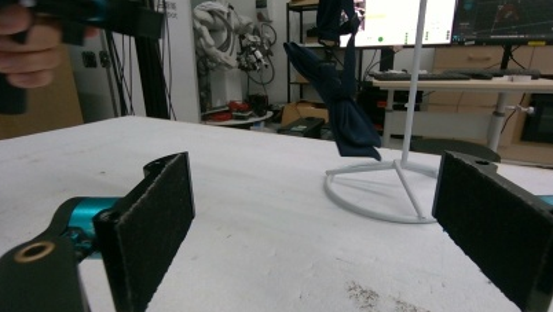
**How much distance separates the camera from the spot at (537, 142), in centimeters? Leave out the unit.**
206

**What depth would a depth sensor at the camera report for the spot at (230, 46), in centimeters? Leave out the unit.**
279

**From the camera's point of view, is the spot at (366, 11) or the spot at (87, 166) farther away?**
spot at (366, 11)

